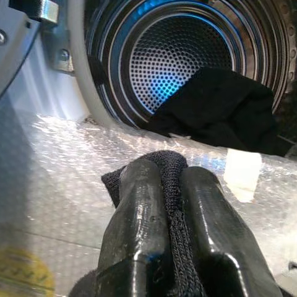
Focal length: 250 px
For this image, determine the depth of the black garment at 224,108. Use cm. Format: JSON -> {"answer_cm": 35.4}
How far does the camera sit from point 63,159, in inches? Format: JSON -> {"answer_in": 9.2}
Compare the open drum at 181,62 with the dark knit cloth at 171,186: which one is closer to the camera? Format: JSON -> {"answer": "dark knit cloth"}
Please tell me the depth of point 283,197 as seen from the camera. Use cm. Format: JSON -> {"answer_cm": 25.5}
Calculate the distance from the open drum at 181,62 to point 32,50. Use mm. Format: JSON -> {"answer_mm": 638}
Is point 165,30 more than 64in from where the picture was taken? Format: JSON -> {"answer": false}
